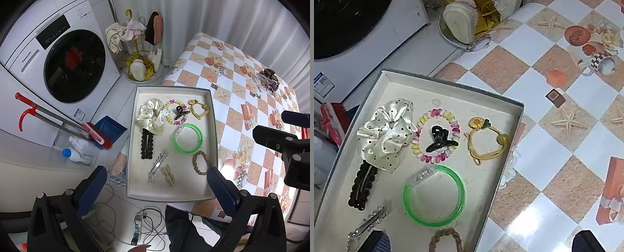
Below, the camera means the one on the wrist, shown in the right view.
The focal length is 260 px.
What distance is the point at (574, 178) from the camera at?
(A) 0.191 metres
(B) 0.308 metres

B

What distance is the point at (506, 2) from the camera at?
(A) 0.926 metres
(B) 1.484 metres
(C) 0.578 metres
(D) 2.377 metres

A

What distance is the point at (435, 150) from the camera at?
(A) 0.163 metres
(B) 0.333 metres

B

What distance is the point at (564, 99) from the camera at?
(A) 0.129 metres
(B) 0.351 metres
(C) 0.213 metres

B

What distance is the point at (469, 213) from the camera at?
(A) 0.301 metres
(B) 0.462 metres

A

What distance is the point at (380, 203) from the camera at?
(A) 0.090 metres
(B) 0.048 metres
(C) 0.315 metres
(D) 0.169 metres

C

